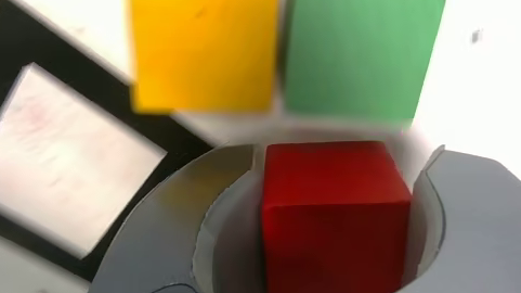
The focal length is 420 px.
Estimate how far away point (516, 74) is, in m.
0.161
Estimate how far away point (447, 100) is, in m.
0.166
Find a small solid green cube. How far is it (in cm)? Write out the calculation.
Pixel: (362, 30)
Opposite edges: (287, 39), (430, 53)
Size in the image = √((430 - 287)² + (53 - 39)²) = 144 px
Real size ≈ 4.2 cm
Depth = focal length × real size / size in the image = 420 × 4.2 / 144 = 12.2 cm
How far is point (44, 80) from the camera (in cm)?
16.2
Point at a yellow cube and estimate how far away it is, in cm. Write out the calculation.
Pixel: (203, 13)
Opposite edges: (132, 34), (275, 34)
Size in the image = 275 - 132 = 143 px
Real size ≈ 4.0 cm
Depth = focal length × real size / size in the image = 420 × 4.0 / 143 = 11.7 cm
